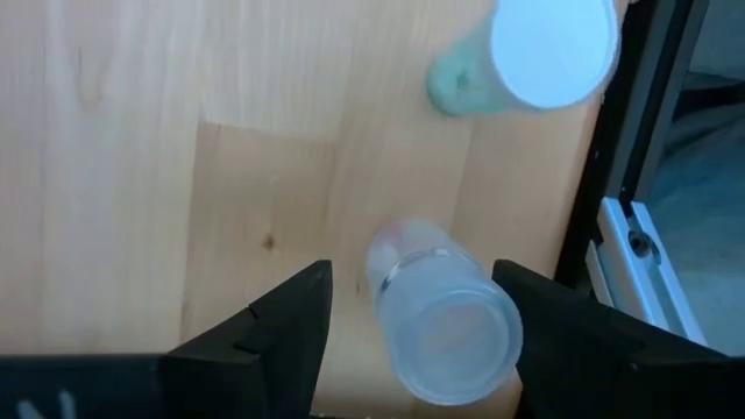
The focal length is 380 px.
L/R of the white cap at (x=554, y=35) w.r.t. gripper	right
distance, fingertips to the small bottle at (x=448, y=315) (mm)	31
